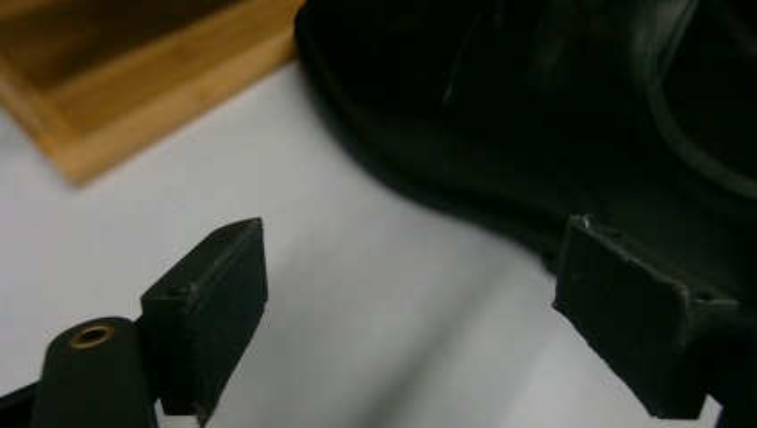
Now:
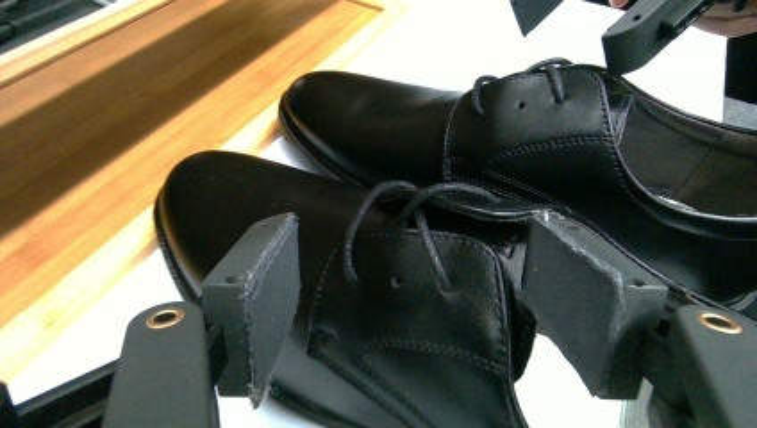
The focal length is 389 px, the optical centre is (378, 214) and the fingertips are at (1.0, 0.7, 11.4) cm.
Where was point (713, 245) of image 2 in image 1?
out of view
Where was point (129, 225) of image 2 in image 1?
[267, 40]
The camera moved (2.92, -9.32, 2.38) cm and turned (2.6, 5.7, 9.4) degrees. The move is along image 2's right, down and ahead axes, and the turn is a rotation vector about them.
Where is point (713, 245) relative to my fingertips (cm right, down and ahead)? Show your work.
Same point in image 1: out of view, so can't triangulate
Estimated depth ~ 16.0 cm
Right of the camera = (x - centre x) * depth / focal length = (713 - 378) * 16.0 / 389 = 13.8 cm
Down from the camera = (y - centre y) * depth / focal length = (245 - 214) * 16.0 / 389 = 1.3 cm
From the fingertips = (right, down, depth) - fingertips = (13.8, 1.3, 16.0) - (1.0, 0.7, 11.4) = (12.8, 0.6, 4.6) cm
Would the fingertips close on that exact spot? no
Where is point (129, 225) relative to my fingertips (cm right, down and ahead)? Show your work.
Same point in image 1: (267, 40)
Lens distortion: small
With the camera's turn undone = (267, 40) rotated by (-2.6, -5.7, -9.4) degrees = (200, 79)
Parallax in y = 79 - 225 = -146 px
Pixels from centre = 79 - 214 = -135 px
Depth = (focal length * move down - pixels from centre * move ahead) / parallax = (389 * (-9.32) - (-135) * 2.38) / (-146) = (-3625.48 - (-321.3)) / (-146) = -3304.18 / (-146) = 22.6 cm
Right of the camera ~ -14.6 cm
Down from the camera ~ 0.7 cm
From the fingertips = (right, down, depth) - fingertips = (-14.6, 0.7, 22.6) - (1.0, 0.7, 11.4) = (-15.6, 0.0, 11.2) cm
Would the fingertips close on that exact spot? no
